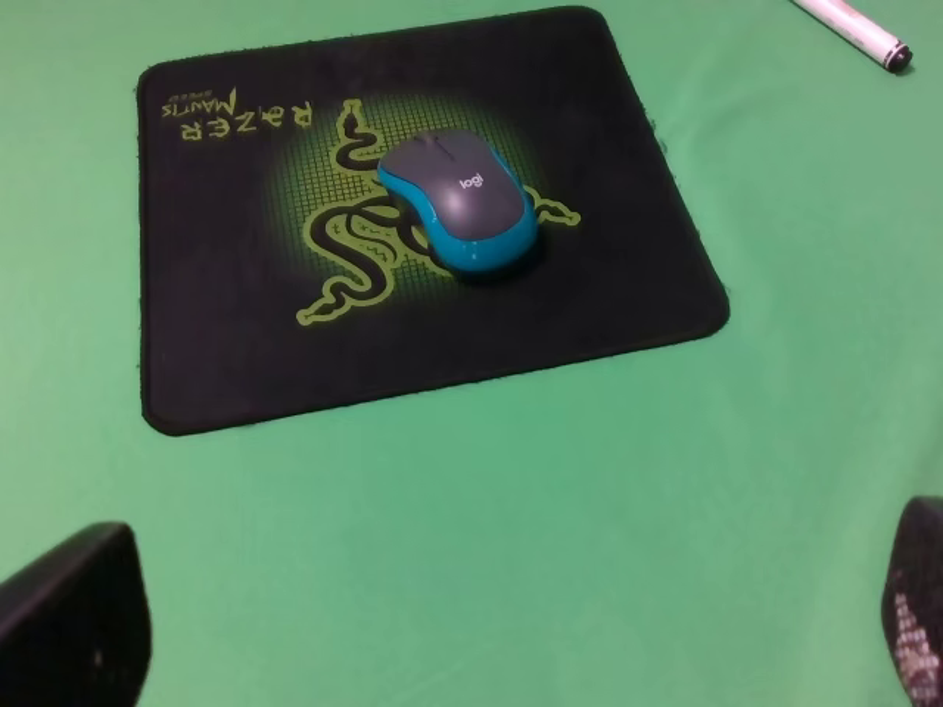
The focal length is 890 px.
### State the lateral offset of the mouse with respect to the gripper tips. Answer in cm. Just the number. Use signs: + is right.
-0.5

### Distance of the mouse from the lens in cm? Just the number.
41.7

